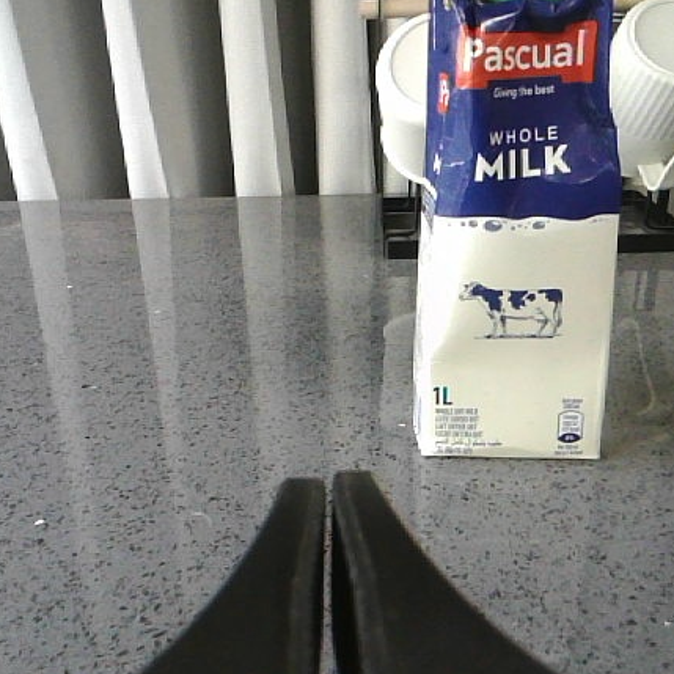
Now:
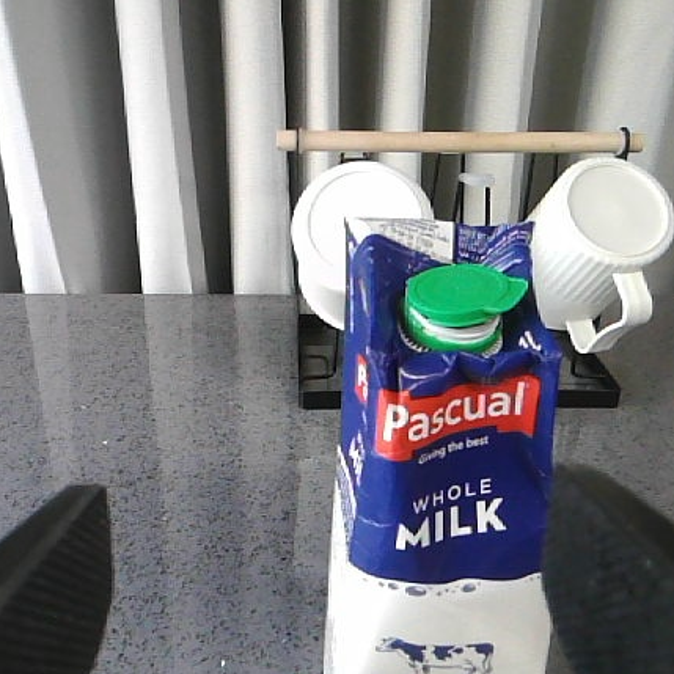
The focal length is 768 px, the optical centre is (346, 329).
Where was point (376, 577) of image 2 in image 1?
[458, 218]
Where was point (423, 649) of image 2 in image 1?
[500, 295]
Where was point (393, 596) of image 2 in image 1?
[473, 234]
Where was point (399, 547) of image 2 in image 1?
[478, 179]
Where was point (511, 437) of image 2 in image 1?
[573, 87]
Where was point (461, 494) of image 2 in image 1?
[531, 137]
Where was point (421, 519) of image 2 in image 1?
[497, 152]
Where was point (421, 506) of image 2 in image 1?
[497, 140]
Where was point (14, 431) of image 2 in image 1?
[133, 275]
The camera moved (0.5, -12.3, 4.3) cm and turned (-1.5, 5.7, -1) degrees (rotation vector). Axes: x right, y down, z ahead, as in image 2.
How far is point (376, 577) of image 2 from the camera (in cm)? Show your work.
Match in image 1: (458, 218)
Lens distortion: small
Corrected for the turn = (458, 218) rotated by (1.5, -5.7, 1) degrees = (383, 200)
Parallax in y = 200 - 577 = -377 px
Pixels from centre = 200 - 329 = -129 px
Depth = (focal length · move down - pixels from centre · move ahead) / parallax = (768 · (-12.3) - (-129) · 4.3) / (-377) = (-9446.4 - (-554.7)) / (-377) = -8891.7 / (-377) = 23.6 cm
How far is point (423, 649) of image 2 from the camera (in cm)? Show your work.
Match in image 1: (500, 295)
Lens distortion: small
Corrected for the turn = (500, 295) rotated by (1.5, -5.7, 1) degrees = (423, 277)
Parallax in y = 277 - 649 = -372 px
Pixels from centre = 277 - 329 = -52 px
Depth = (focal length · move down - pixels from centre · move ahead) / parallax = (768 · (-12.3) - (-52) · 4.3) / (-372) = (-9446.4 - (-223.6)) / (-372) = -9222.8 / (-372) = 24.8 cm
